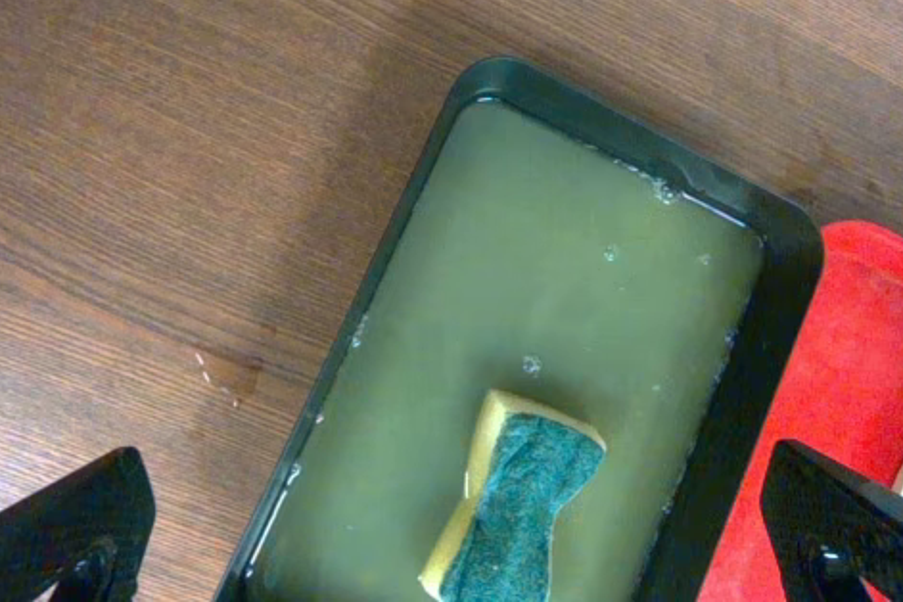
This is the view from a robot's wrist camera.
Measured directly from the gripper's fingertips, is the narrow dark green plastic tray located at (505,81) at most 50 cm away? Answer: yes
In the wrist camera's frame, what's the left/right, up/down and forward/back translation from the shallow pale liquid located at (564,294) to the sponge located at (539,451)? Roughly is fine. Answer: left: 2 cm / down: 7 cm / back: 4 cm
